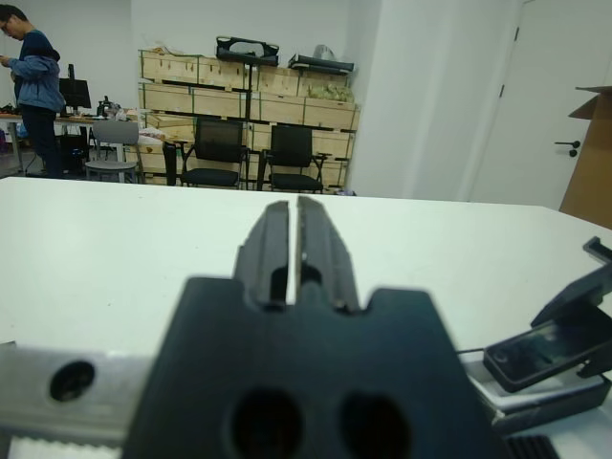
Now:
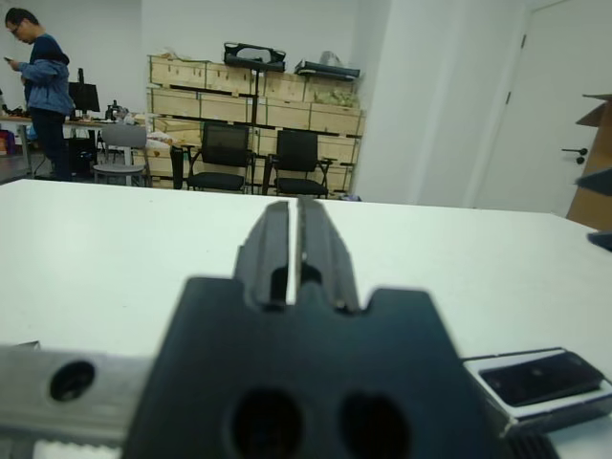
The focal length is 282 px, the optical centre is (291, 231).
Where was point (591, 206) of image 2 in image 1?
[583, 198]
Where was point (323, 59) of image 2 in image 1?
[317, 53]
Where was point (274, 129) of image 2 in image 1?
[269, 124]
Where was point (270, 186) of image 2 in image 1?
[264, 182]
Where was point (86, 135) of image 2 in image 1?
[78, 132]
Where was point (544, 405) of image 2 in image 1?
[532, 398]
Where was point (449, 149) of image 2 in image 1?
[444, 143]
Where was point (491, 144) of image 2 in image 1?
[484, 138]
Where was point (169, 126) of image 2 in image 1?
[162, 122]
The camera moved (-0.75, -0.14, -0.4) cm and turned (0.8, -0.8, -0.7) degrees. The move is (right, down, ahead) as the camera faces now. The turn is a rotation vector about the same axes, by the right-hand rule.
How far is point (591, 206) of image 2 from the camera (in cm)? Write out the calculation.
In image 1: (583, 198)
Lens distortion: too large to triangulate
Depth ≈ 145.7 cm
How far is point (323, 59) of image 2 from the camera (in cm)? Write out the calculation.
In image 1: (317, 53)
Lens distortion: small
Without the rotation = (317, 53) rotated by (-0.8, 0.8, 0.7) degrees = (323, 59)
Disparity in x = 323 - 323 = 0 px, too small to triangulate
Depth ≈ 274.1 cm
